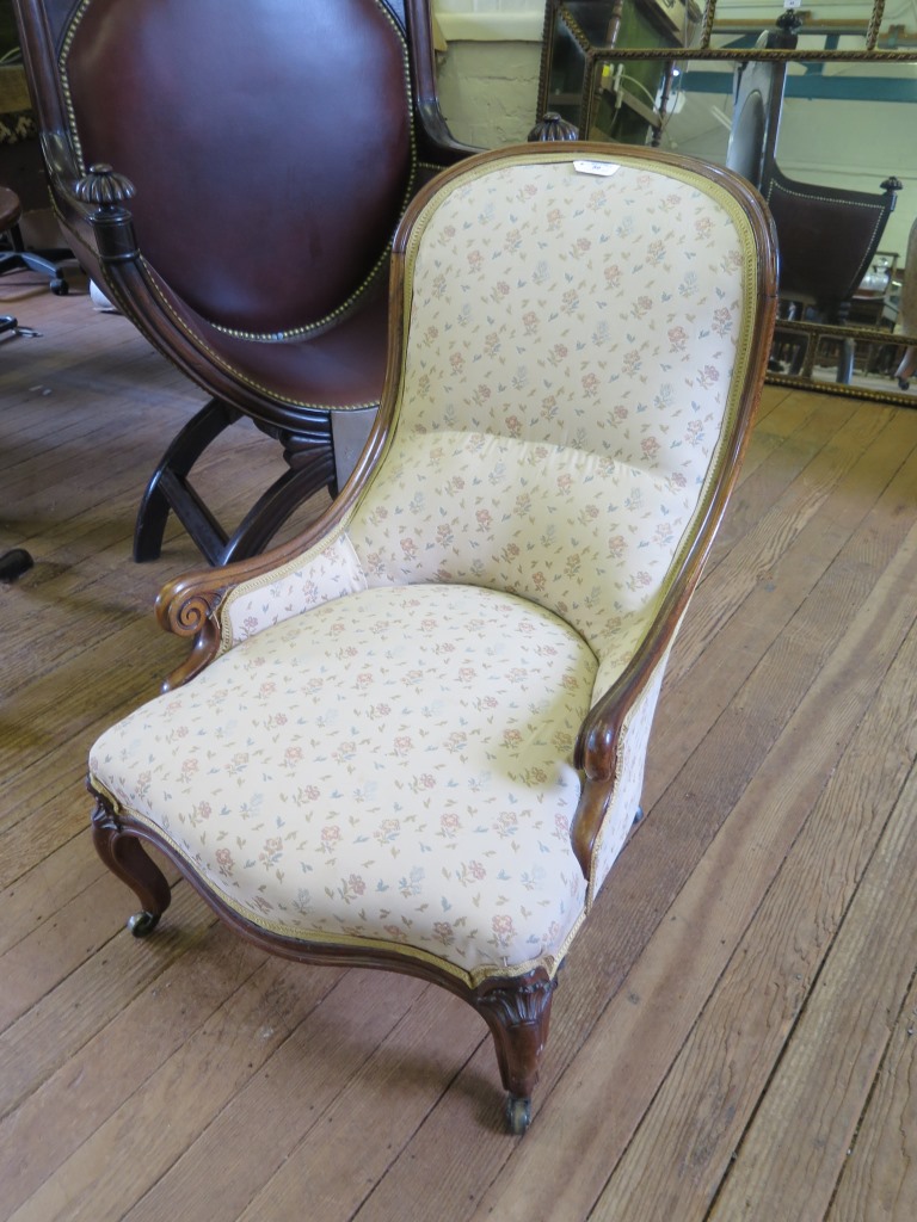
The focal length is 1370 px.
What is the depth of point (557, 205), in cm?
146.7
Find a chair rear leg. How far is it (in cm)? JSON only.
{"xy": [180, 492], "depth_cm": 213.1}
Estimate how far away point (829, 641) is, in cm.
204.1
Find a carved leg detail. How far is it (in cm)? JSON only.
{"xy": [518, 1037], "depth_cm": 127.2}
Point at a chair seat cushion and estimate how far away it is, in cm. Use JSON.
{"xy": [380, 776], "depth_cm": 130.3}
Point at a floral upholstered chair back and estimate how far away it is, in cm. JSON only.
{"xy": [553, 402], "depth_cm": 148.8}
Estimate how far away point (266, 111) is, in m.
2.16
